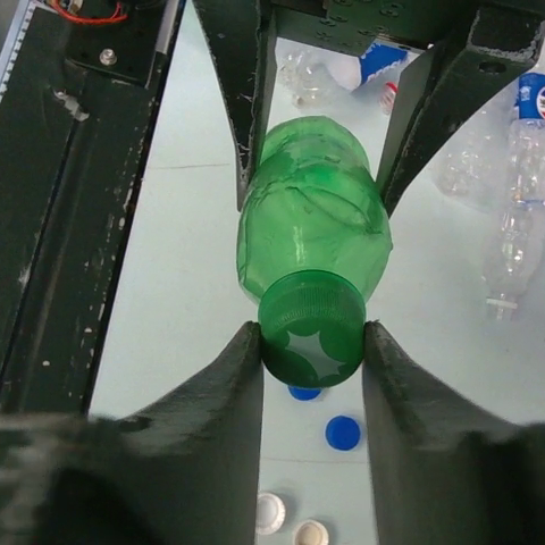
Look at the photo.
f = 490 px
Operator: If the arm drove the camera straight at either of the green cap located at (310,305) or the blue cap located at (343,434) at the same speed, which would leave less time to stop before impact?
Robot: the green cap
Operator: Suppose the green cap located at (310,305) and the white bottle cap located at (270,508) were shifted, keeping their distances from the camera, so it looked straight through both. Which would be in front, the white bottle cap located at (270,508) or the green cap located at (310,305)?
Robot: the green cap
